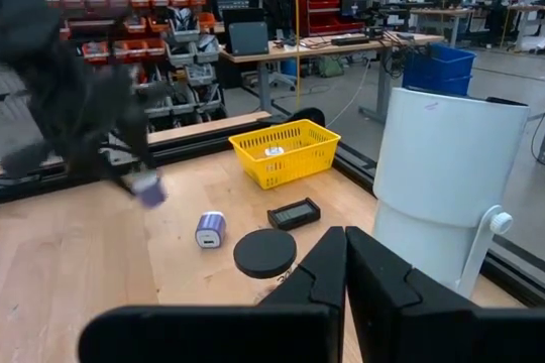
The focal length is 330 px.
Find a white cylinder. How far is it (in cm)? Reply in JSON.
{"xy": [452, 135], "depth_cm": 22.9}
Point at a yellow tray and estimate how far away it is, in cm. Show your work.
Position in the image: (252, 144)
Edges: (241, 164), (338, 140)
Size in pixels = sqrt((338 - 241)^2 + (164 - 140)^2) = 100 px
True size ≈ 15.8 cm
Distance from the camera = focal length * true size / size in pixels = 330 * 15.8 / 100 = 52.1 cm
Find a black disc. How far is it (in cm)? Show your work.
Position in the image: (265, 248)
Edges: (233, 254), (296, 254)
Size in pixels = 296 - 233 = 63 px
True size ≈ 4.7 cm
Distance from the camera = focal length * true size / size in pixels = 330 * 4.7 / 63 = 24.6 cm
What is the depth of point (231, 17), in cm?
195.3
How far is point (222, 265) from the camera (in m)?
0.37
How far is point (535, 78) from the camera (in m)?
3.68
